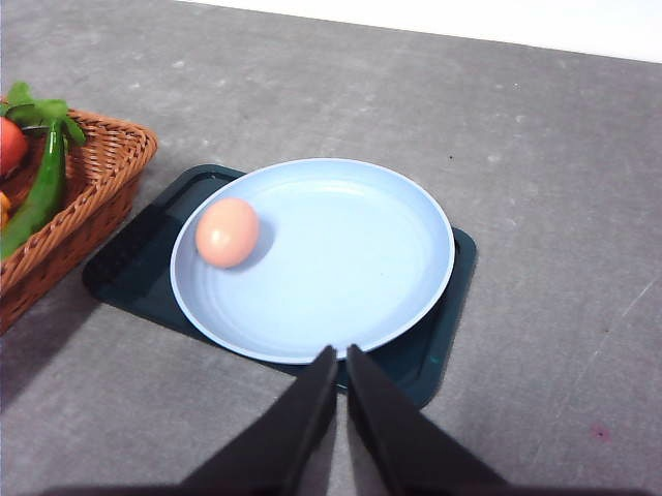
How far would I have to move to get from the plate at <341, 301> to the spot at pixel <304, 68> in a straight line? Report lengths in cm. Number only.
37.3
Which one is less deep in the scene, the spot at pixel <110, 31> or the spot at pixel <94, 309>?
spot at pixel <94, 309>
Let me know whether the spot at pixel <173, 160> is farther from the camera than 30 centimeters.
Yes.
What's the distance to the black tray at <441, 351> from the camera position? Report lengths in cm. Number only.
30.0
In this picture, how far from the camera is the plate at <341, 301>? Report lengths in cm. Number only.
32.6
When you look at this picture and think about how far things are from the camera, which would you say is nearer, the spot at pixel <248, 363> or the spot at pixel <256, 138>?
spot at pixel <248, 363>
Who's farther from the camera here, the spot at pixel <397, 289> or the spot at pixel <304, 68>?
spot at pixel <304, 68>
